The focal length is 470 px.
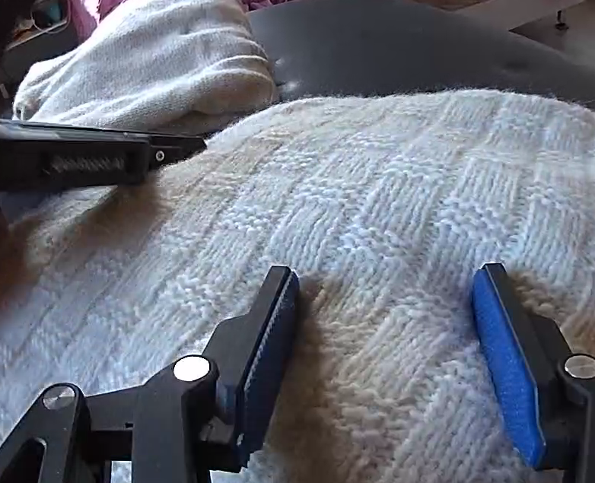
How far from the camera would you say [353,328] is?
0.12 m

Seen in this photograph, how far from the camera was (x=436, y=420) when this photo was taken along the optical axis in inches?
3.73

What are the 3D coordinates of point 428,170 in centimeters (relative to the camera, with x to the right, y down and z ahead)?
(4.5, -2.4, 15.4)

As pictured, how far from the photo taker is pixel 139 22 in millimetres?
375

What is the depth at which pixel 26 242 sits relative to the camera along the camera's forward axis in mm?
172

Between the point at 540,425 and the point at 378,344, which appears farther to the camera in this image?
the point at 378,344

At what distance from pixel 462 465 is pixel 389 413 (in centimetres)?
2.0

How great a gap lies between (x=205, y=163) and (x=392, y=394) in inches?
4.85

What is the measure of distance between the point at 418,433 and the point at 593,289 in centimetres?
6.3

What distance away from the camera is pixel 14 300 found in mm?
154

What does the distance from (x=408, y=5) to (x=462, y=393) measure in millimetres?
488

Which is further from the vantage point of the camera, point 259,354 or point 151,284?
point 151,284

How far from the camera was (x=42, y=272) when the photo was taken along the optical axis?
160 millimetres

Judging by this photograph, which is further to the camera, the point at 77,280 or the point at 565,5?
the point at 565,5

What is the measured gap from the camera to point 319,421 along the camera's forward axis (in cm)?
10.0

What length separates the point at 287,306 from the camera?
11.4 cm

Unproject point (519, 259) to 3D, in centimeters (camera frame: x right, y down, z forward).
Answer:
(6.1, 0.7, 12.0)
